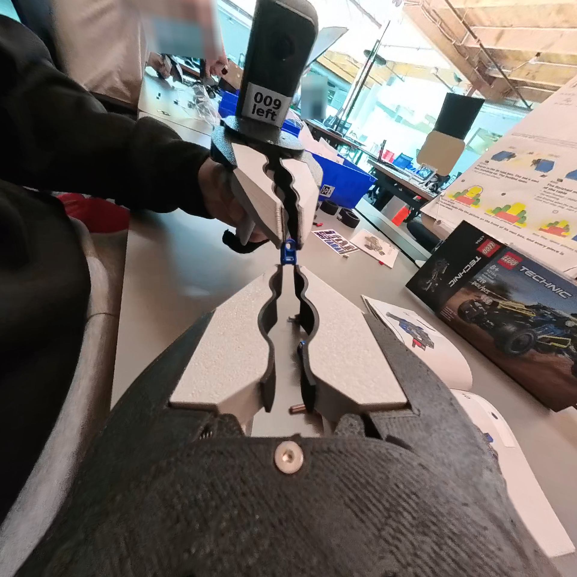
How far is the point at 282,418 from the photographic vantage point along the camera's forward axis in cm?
17.6

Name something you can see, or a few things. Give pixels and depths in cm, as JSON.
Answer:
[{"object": "sticker sheet", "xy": [335, 244], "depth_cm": 47.7}]

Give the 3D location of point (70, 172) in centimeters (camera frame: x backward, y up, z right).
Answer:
(-25.8, 12.4, -23.2)

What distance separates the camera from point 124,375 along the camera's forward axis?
156mm

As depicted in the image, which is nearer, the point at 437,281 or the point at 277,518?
the point at 277,518

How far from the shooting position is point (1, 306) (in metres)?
0.137

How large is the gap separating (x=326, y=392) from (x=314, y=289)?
0.049m

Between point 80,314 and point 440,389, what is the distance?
0.247 meters

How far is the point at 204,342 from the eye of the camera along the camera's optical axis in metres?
0.081

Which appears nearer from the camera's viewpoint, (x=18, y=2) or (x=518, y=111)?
(x=18, y=2)

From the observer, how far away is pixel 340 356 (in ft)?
0.250

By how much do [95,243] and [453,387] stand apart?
45.6 centimetres

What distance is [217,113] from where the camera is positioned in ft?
2.878

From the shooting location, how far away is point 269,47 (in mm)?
178

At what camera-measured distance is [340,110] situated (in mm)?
4135

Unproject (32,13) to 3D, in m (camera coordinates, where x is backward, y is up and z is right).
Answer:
(-0.814, 0.924, -0.861)

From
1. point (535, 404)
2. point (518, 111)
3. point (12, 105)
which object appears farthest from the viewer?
point (518, 111)

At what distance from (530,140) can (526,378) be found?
470 mm
